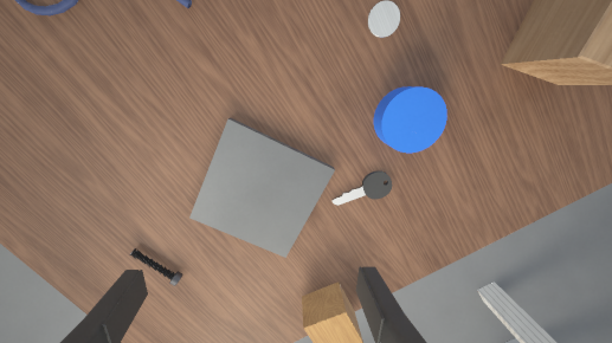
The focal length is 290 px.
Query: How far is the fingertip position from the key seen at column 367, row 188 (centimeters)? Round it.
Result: about 13 centimeters
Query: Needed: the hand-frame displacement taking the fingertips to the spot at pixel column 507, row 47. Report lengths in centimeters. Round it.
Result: 17 centimeters to the right, 10 centimeters up, 11 centimeters forward
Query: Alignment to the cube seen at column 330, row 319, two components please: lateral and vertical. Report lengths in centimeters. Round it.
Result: 5 centimeters to the right, 10 centimeters down
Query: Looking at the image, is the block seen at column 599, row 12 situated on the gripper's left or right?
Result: right
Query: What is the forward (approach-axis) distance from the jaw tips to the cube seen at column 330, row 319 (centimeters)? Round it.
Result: about 7 centimeters
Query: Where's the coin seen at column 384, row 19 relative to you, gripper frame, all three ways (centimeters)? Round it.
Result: 8 centimeters to the right, 12 centimeters up, 11 centimeters forward
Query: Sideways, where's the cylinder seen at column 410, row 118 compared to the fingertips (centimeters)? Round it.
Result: 10 centimeters to the right
